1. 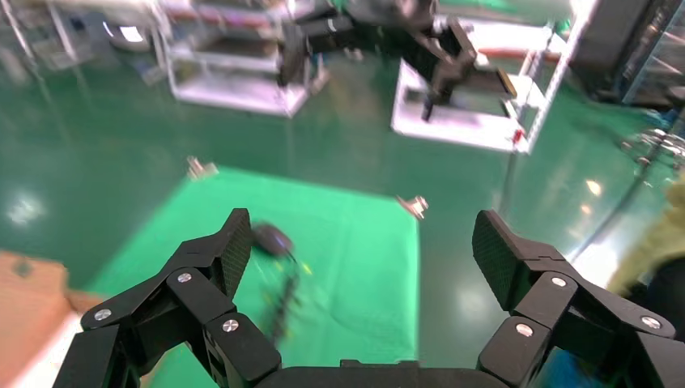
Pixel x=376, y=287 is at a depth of 0.65 meters.
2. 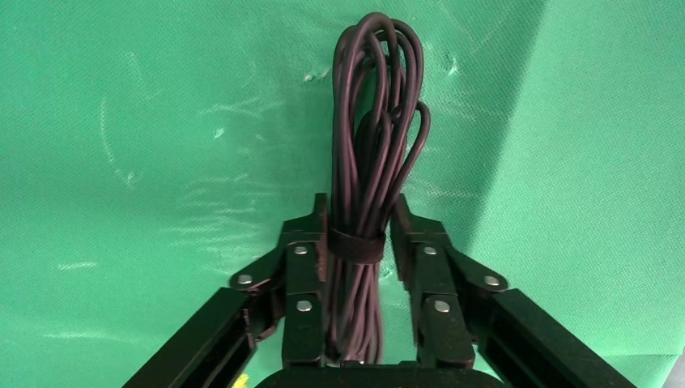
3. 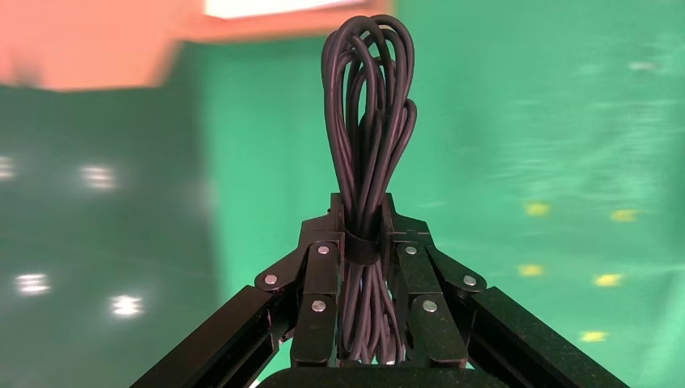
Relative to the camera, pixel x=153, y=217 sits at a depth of 0.39 meters.
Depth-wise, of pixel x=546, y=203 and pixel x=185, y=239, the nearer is pixel x=546, y=203.
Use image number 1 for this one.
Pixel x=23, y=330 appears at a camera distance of 0.51 meters.
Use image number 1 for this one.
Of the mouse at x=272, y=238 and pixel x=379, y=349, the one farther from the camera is the mouse at x=272, y=238.
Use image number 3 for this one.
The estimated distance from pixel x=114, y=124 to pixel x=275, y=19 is 0.21 meters.
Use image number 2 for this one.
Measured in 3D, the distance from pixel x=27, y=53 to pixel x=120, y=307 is 0.12 meters.
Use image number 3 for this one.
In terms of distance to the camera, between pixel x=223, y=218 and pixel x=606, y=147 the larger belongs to pixel x=223, y=218.
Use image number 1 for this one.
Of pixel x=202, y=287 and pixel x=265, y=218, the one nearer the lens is pixel x=202, y=287.
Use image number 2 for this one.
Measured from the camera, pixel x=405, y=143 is 0.15 meters away.
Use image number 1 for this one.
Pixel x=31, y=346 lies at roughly 0.49 meters from the camera.
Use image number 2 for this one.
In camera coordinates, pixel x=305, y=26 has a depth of 0.15 meters.
